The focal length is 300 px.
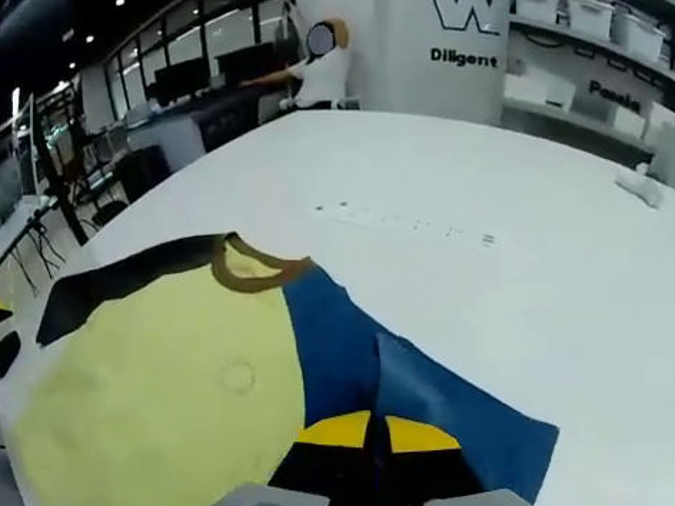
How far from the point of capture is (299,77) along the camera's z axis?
80.32 inches

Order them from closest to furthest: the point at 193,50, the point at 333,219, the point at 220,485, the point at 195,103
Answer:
the point at 220,485 → the point at 333,219 → the point at 195,103 → the point at 193,50

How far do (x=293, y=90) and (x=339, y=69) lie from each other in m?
0.493

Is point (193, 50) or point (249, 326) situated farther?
point (193, 50)

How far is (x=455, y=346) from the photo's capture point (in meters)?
0.228

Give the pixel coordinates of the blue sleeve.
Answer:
[456,405]

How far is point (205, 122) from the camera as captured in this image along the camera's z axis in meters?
1.844

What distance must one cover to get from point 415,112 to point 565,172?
2102 millimetres

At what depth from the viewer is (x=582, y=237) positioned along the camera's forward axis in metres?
0.317

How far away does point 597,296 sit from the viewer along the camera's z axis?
238 mm

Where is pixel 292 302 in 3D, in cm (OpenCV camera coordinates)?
(-4.3, 4.7, 28.4)

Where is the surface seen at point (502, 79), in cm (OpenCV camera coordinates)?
(93.3, -106.2, 137.7)

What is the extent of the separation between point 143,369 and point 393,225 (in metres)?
0.330

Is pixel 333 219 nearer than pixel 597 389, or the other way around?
pixel 597 389

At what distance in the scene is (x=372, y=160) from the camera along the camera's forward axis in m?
0.550

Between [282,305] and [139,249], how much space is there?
308 mm

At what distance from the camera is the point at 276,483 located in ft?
0.191

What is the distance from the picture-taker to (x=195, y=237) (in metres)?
0.375
